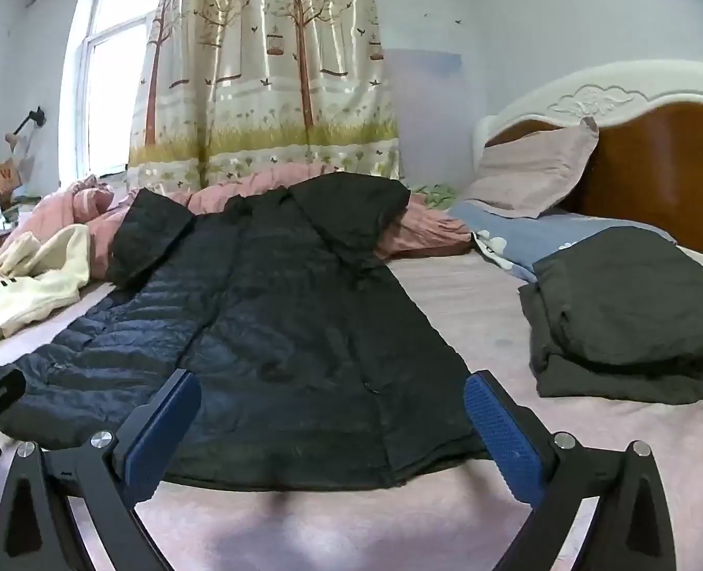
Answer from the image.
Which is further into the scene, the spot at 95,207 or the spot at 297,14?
spot at 297,14

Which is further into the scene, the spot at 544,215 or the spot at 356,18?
spot at 356,18

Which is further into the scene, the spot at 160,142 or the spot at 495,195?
spot at 160,142

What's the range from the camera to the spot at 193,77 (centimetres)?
99.2

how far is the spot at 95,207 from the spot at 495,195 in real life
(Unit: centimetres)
108.6

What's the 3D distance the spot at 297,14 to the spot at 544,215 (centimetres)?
128.1

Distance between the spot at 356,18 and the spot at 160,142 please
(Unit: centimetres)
102.1

